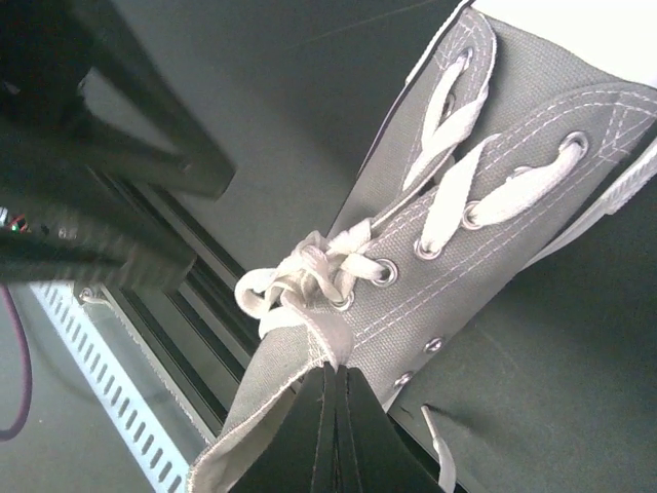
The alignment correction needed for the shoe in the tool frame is two inches right and two inches up.
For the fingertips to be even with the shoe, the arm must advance two inches.
